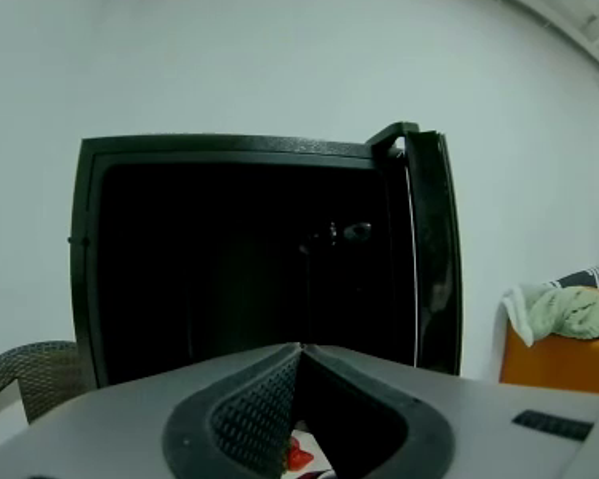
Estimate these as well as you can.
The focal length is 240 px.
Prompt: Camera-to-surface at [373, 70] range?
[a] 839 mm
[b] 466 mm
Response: a

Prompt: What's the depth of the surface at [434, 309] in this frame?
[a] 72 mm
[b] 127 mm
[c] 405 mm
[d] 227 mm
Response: d

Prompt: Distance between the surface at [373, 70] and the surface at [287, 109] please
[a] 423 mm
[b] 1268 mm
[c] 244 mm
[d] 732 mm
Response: a

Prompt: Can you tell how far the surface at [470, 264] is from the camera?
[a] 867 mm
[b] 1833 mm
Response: a

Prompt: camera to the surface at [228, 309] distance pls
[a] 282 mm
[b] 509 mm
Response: b

